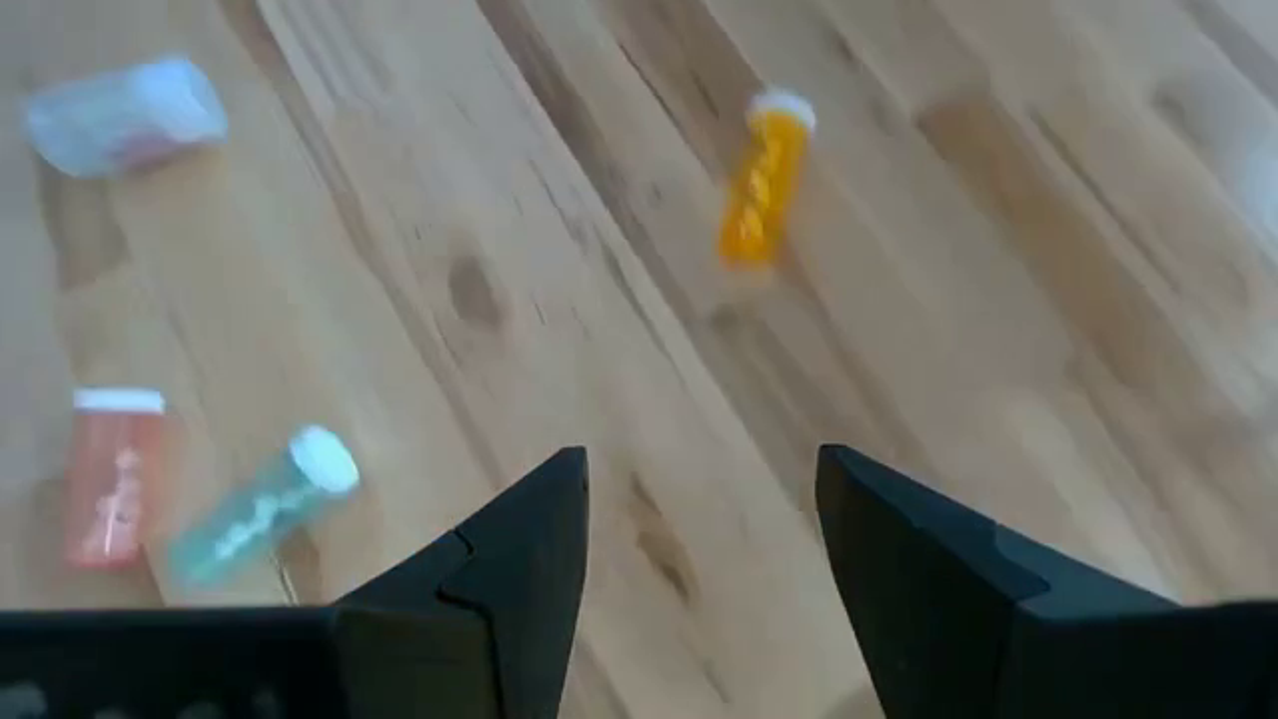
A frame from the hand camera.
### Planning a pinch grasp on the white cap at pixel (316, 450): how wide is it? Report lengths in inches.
Around 0.7 inches, I'd say.

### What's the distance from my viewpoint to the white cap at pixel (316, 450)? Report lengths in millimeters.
237 millimeters, roughly.

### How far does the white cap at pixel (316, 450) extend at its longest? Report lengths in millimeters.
Roughly 29 millimeters at its longest.

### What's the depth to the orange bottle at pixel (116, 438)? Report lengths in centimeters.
I'd estimate 24.6 centimeters.

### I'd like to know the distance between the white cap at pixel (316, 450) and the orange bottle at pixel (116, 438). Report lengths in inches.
They're about 3.2 inches apart.

